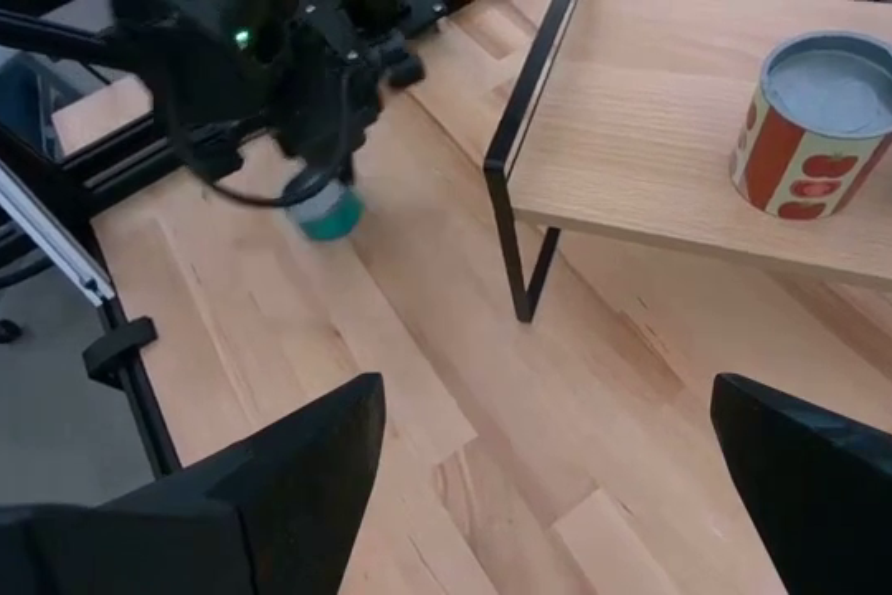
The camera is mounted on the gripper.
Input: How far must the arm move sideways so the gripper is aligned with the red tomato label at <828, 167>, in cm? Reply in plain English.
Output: The left/right displacement of the red tomato label at <828, 167> relative to the tool tip is 12.8 cm right.
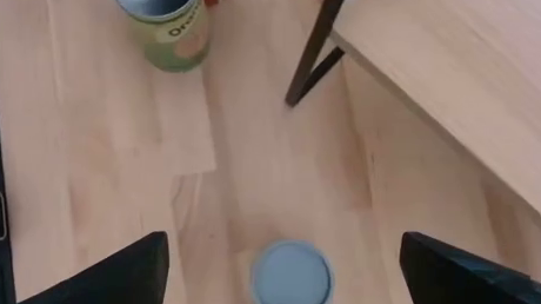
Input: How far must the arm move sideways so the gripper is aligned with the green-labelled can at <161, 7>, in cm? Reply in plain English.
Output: The left/right displacement of the green-labelled can at <161, 7> relative to the tool tip is 7.8 cm left.
